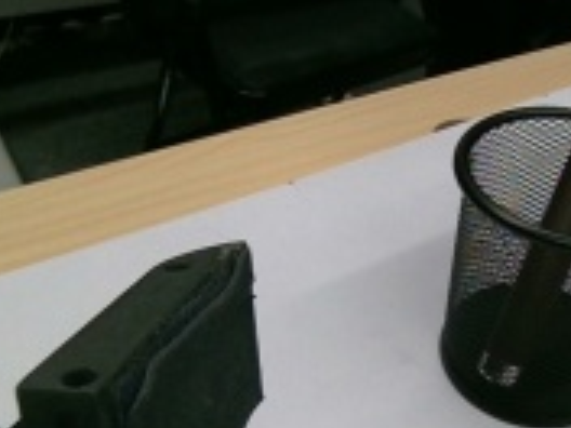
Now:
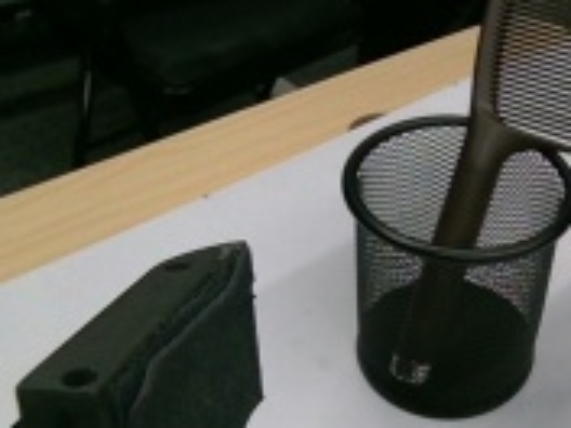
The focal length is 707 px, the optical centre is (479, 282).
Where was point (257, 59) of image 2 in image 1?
[332, 71]
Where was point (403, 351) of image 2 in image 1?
[494, 350]
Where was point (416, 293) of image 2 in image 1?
[513, 290]
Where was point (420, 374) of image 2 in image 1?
[510, 375]
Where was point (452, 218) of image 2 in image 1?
[561, 211]
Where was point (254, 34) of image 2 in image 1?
[332, 44]
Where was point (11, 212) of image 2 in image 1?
[96, 183]
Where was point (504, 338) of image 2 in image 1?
out of view
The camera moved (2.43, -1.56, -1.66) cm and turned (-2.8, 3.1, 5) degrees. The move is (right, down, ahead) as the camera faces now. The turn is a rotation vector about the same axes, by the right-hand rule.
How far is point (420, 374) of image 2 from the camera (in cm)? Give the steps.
Match in image 1: (510, 375)
Lens distortion: small
Corrected for the turn = (510, 375) rotated by (2.8, -3.1, -5) degrees = (478, 339)
Disparity in x = 478 - 420 = 58 px
Pixels from centre = 478 - 479 = -1 px
Depth = (focal length · move right - pixels from centre · move ahead) / disparity = (707 · 2.43 - (-1) · (-1.66)) / 58 = (1718.01 - 1.66) / 58 = 1716.35 / 58 = 29.6 cm
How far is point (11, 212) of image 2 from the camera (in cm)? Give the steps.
Match in image 1: (96, 183)
Lens distortion: too large to triangulate
Depth ≈ 40.8 cm
